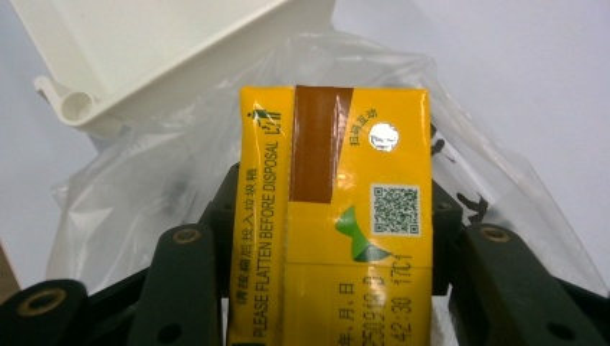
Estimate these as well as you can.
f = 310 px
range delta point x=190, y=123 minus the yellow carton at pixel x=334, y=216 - 0.144 m
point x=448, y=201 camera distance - 0.080 m
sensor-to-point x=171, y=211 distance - 0.218 m
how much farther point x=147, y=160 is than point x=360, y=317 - 0.156 m
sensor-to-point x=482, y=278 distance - 0.063 m
